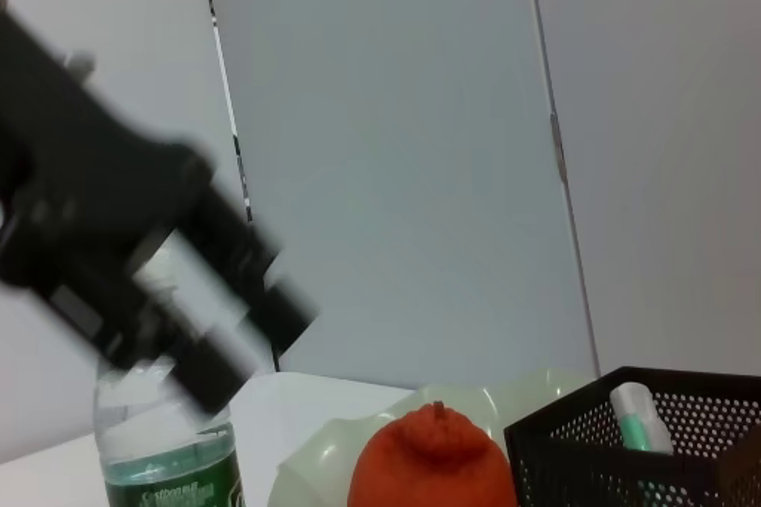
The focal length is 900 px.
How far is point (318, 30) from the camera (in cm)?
78.6
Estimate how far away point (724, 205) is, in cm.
53.0
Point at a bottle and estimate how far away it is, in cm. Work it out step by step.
Position in the image: (166, 455)
Opposite edges: (102, 465), (233, 444)
Size in the image = √((233 − 102)² + (465 − 444)²) = 133 px
Actual size ≈ 5.8 cm
Distance = focal length × actual size / size in the image = 900 × 5.8 / 133 = 39.2 cm
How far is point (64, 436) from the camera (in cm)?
80.7
